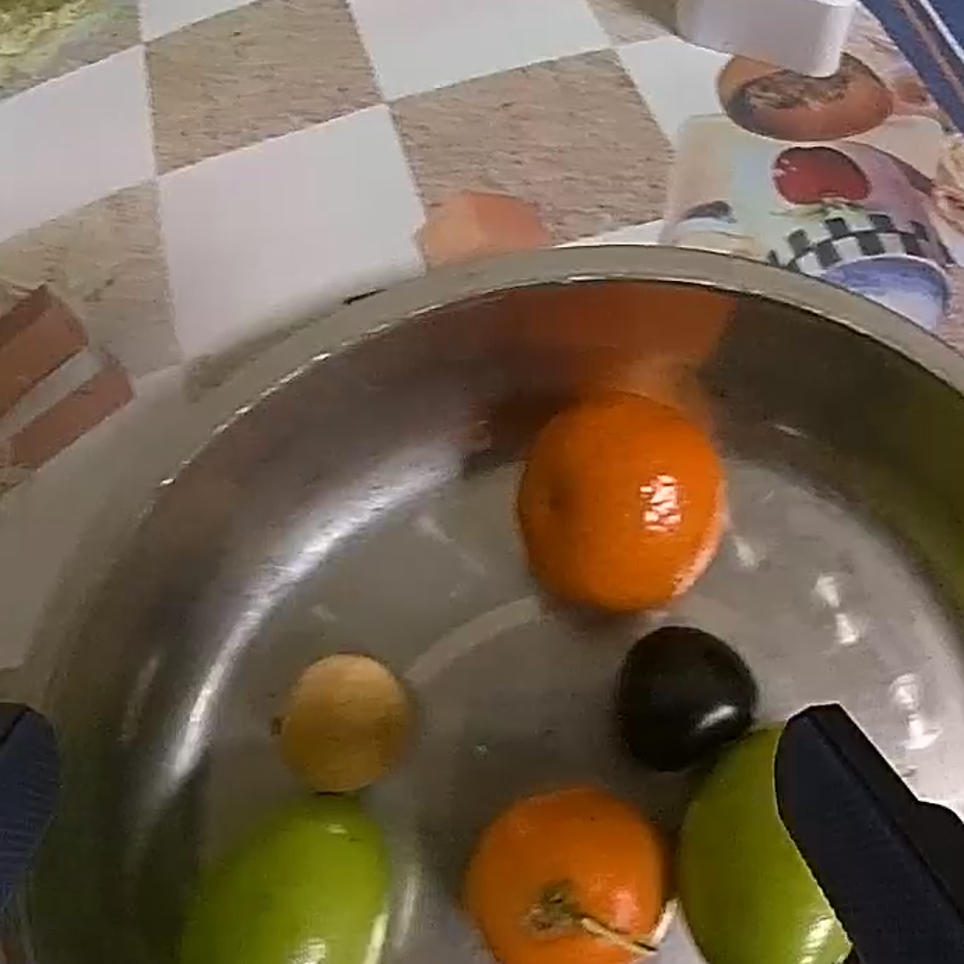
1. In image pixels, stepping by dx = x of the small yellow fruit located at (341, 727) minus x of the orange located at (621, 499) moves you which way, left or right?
left
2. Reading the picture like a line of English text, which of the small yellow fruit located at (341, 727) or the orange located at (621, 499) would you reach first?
the small yellow fruit
